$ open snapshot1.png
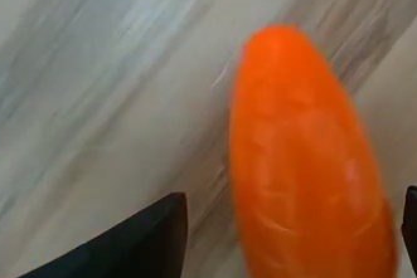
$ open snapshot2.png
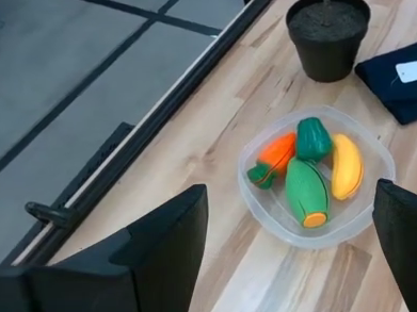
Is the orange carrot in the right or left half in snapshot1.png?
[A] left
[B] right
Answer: [B] right
